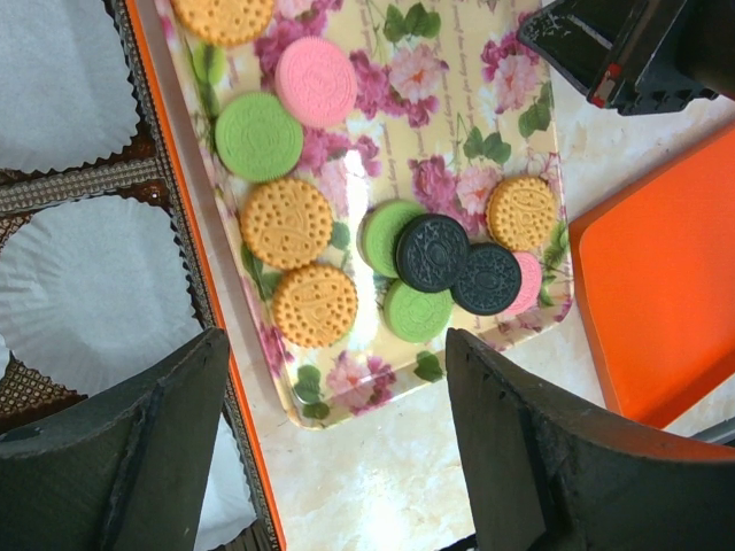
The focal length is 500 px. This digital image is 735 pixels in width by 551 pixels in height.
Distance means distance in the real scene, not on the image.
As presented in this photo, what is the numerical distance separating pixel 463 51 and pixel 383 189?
95 millimetres

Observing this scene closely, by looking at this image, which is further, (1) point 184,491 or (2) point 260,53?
(2) point 260,53

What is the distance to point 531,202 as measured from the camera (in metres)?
0.32

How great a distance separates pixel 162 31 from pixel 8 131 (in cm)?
8.3

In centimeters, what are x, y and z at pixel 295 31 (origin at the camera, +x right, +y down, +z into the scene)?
(-3.7, -12.5, 25.2)

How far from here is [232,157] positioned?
0.24 m

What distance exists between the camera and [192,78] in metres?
0.24

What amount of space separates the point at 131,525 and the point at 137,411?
1.8 cm

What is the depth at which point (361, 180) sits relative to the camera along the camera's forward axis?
0.28 metres

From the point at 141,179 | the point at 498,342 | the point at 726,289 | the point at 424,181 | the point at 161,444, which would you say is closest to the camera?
the point at 161,444

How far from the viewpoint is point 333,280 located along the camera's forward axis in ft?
0.91

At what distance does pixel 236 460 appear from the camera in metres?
0.28

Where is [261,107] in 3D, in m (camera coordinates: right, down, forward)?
(-0.053, -0.084, 0.245)

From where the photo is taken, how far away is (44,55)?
0.21 metres

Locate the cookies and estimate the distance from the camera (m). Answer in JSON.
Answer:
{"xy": [286, 222], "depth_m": 0.260}

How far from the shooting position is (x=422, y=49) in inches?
11.12

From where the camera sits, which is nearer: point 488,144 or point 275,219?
point 275,219

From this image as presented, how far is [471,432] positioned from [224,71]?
0.21 meters
